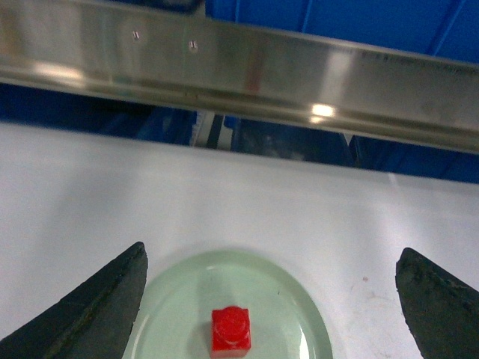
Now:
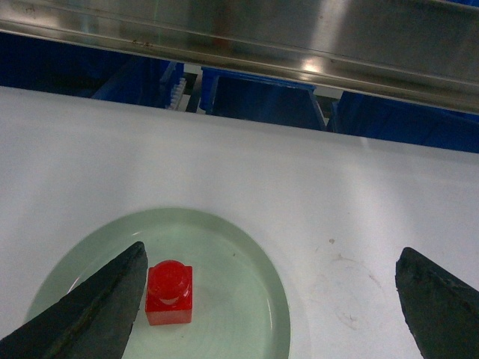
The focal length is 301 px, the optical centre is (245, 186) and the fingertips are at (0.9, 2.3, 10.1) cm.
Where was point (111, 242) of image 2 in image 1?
[171, 283]
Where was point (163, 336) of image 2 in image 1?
out of view
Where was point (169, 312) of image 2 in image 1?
[231, 350]
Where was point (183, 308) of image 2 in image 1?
[243, 348]
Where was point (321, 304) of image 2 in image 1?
[358, 341]
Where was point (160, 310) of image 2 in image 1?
[224, 348]
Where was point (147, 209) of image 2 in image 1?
[199, 253]
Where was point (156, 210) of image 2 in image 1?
[208, 253]
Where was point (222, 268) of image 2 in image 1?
[270, 307]
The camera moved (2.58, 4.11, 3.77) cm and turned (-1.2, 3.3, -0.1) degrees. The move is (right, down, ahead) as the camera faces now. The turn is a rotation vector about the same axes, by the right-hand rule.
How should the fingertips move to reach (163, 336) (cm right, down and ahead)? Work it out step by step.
Match in image 1: out of view, so can't triangulate
Estimated depth: about 22.1 cm
Right of the camera = (x - centre x) * depth / focal length = (163 - 245) * 22.1 / 301 = -6.0 cm
Down from the camera = (y - centre y) * depth / focal length = (336 - 186) * 22.1 / 301 = 11.0 cm
From the fingertips = (right, down, depth) - fingertips = (-6.0, 11.0, 22.1) - (0.9, 2.3, 10.1) = (-6.9, 8.7, 12.0) cm
If I closed now, would that point be between the fingertips? no
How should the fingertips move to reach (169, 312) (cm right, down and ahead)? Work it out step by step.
Match in image 1: (231, 350)
Lens distortion: small
Corrected for the turn = (231, 350) rotated by (1.2, -3.3, 0.1) degrees = (214, 343)
Disparity in x = 214 - 169 = 45 px
Pixels from centre = 214 - 245 = -31 px
Depth = (focal length * move right - pixels from centre * move ahead) / disparity = (301 * 2.58 - (-31) * 3.77) / 45 = (776.58 - (-116.87)) / 45 = 893.45 / 45 = 19.9 cm
Right of the camera = (x - centre x) * depth / focal length = (169 - 245) * 19.9 / 301 = -5.0 cm
Down from the camera = (y - centre y) * depth / focal length = (312 - 186) * 19.9 / 301 = 8.3 cm
From the fingertips = (right, down, depth) - fingertips = (-5.0, 8.3, 19.9) - (0.9, 2.3, 10.1) = (-5.9, 6.0, 9.8) cm
If I closed now, would that point be between the fingertips? no
